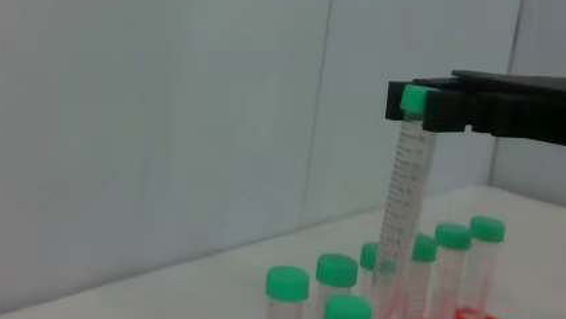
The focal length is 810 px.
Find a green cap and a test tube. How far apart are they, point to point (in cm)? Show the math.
Green cap: pixel (347, 312), depth ≈ 36.2 cm
Test tube: pixel (486, 229), depth ≈ 50.4 cm
Gap in the image plane ≈ 11.2 cm
Depth gap = 50.4 − 36.2 = 14.2 cm
Straight-line distance = √(gap in the image plane² + depth gap²) = √(11.2² + 14.2²) = 18.1 cm
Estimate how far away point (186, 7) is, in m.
0.626
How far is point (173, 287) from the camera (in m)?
0.641
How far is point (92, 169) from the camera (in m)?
0.603
